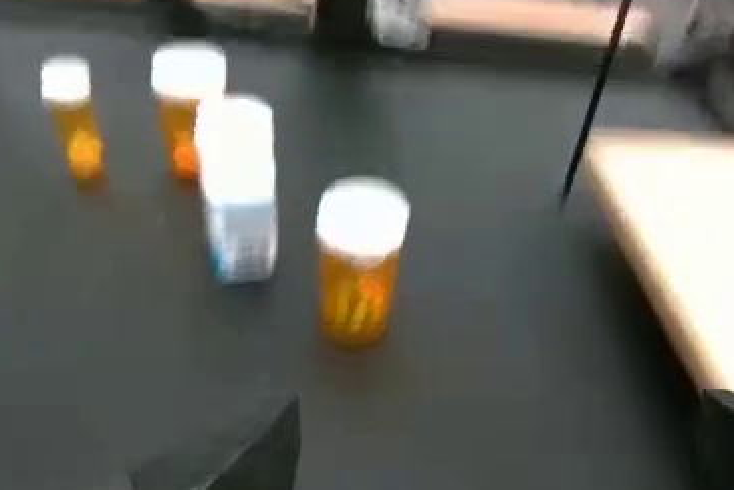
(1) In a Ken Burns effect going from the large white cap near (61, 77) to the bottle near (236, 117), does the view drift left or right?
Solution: right
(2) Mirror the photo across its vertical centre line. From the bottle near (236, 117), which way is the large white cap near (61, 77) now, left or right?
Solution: right
